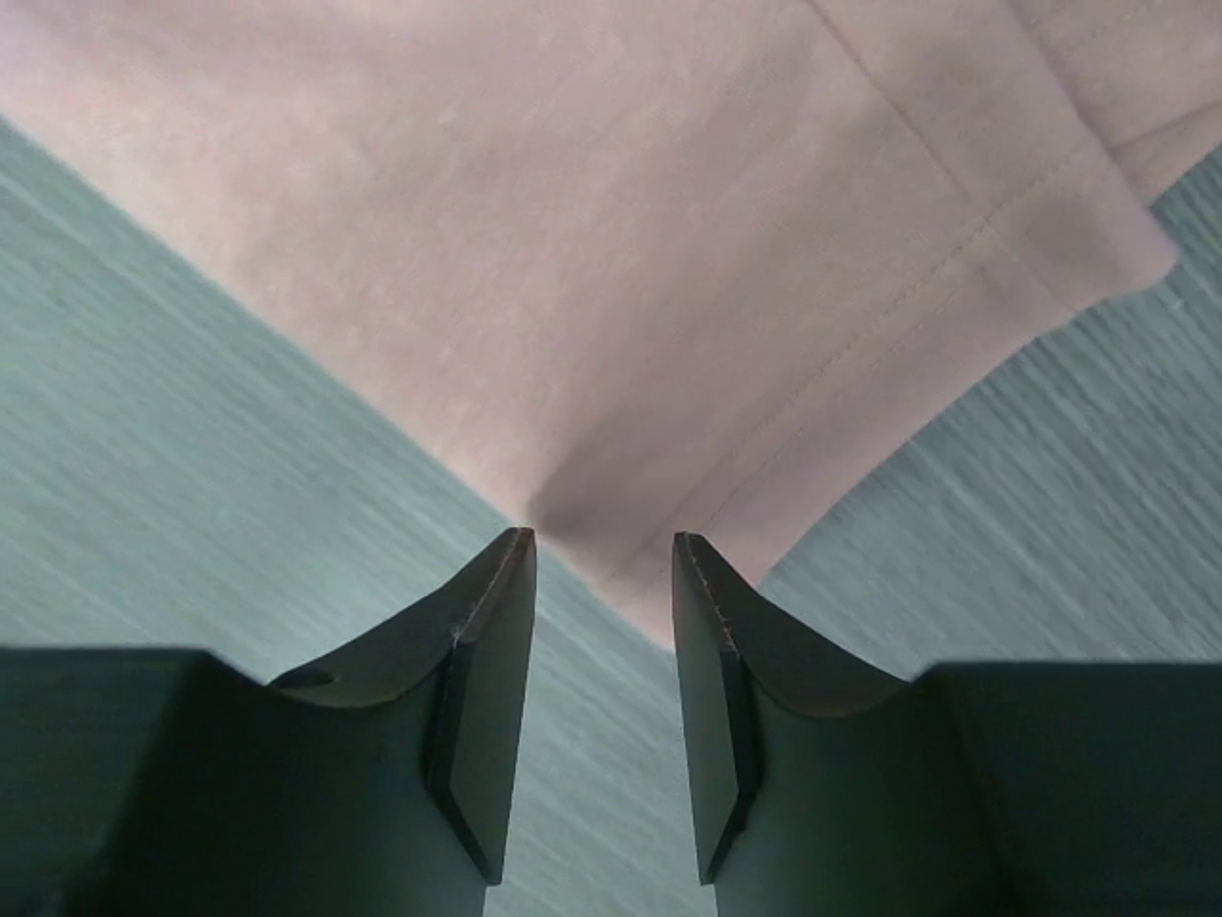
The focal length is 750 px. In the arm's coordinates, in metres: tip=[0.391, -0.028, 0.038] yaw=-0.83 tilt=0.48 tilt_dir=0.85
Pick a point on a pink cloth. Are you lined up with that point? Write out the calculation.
Pink cloth: at (659, 262)
Spot straight below the gripper: (606, 501)
Offset right in the image ≈ 0.010 m
Offset up in the image ≈ 0.053 m
Image right, in the arm's axes = (cos(yaw), sin(yaw)) = (cos(-0.83), sin(-0.83)) = (0.675, -0.738)
Image up, in the arm's axes = (-sin(yaw), cos(yaw)) = (0.738, 0.675)
Move = offset right · image right + offset up · image up = 0.010 · (0.675, -0.738) + 0.053 · (0.738, 0.675) = (0.046, 0.028) m
Goal = tip + move = (0.391, -0.028) + (0.046, 0.028) = (0.437, 0.000) m
Distance to move = √(0.046² + 0.028²) = 0.054 m
Lined up (within 0.02 m)? 0.054 ≥ 0.02, so no
